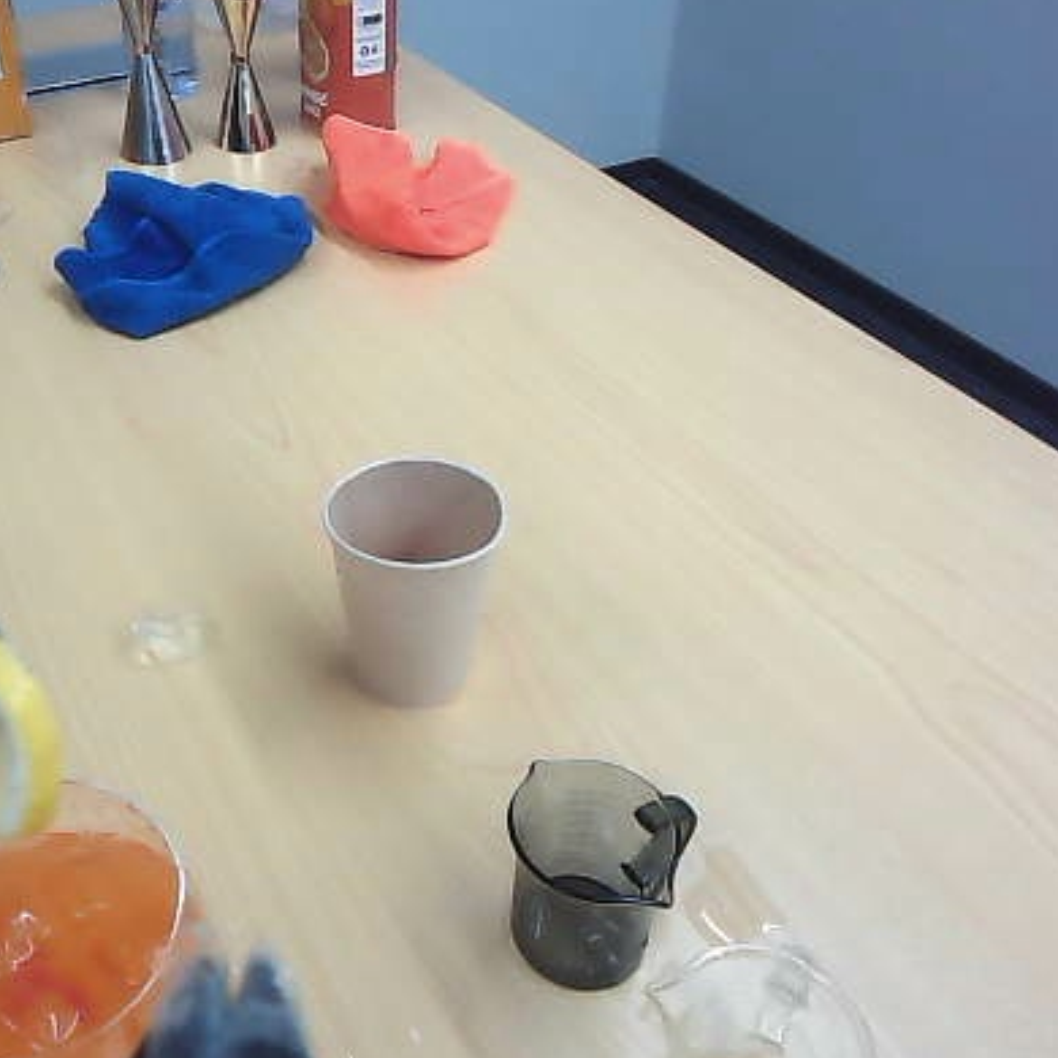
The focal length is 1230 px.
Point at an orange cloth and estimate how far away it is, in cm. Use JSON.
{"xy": [440, 207], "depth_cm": 90.1}
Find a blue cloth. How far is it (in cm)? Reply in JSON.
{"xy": [169, 253], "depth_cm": 84.9}
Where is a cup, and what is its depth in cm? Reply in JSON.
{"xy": [410, 524], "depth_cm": 55.0}
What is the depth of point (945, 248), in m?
2.158
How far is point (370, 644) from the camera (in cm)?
53.0
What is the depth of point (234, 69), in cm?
103.5
